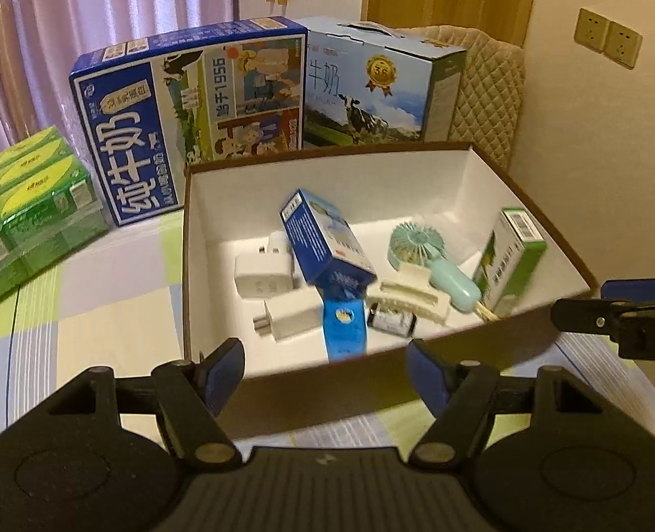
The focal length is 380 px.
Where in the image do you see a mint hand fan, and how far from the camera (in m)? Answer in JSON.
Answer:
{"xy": [416, 246], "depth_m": 0.412}

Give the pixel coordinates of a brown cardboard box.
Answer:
[194, 256]

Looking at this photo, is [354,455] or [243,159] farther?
[243,159]

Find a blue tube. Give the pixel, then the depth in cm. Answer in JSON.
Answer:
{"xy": [345, 327], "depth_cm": 36.7}

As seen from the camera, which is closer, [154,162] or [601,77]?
[154,162]

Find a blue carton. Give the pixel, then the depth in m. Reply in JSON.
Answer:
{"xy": [320, 241], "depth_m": 0.355}

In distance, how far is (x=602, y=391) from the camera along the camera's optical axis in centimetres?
32.0

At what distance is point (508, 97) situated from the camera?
74.8cm

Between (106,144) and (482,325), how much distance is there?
16.72 inches

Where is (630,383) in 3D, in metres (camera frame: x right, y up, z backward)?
(0.357, -0.142, -0.322)

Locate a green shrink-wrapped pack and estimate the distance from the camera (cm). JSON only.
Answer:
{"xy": [7, 216], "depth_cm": 32.1}

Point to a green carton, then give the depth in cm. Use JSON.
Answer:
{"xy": [512, 256], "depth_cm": 32.3}

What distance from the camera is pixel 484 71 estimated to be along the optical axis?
68.3cm

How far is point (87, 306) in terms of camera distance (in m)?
0.368

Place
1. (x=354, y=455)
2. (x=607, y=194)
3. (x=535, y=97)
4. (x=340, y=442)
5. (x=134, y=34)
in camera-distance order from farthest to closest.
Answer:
(x=134, y=34) > (x=535, y=97) > (x=607, y=194) > (x=340, y=442) > (x=354, y=455)

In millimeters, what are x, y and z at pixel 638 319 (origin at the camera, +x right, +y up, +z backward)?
(140, -25, -125)

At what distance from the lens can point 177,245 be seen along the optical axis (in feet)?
1.453

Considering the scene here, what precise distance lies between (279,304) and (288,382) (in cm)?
12.6

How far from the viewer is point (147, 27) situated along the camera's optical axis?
0.975 m

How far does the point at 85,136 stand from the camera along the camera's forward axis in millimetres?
346

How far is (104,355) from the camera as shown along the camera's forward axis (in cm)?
33.1

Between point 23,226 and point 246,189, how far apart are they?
0.920 feet

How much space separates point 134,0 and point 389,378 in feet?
4.390
